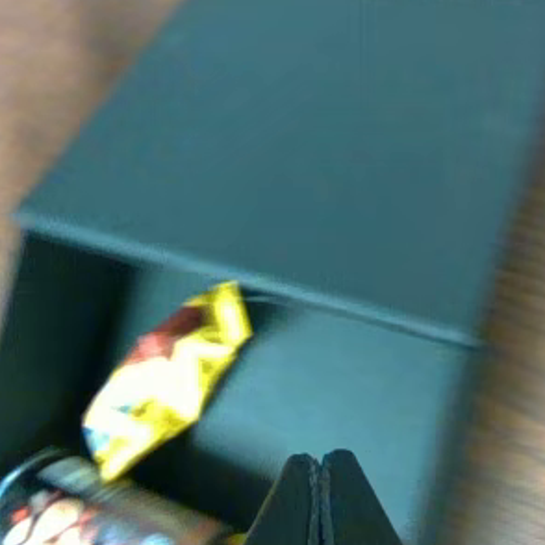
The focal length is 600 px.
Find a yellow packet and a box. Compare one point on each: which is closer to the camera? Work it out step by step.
Yellow packet: at (151, 401), depth: about 28.5 cm
Box: at (299, 158), depth: about 23.9 cm
Comparison: 23.9 < 28.5
Closer: box
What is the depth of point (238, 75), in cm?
27.3
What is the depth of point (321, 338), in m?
0.29
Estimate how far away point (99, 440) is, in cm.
28.5
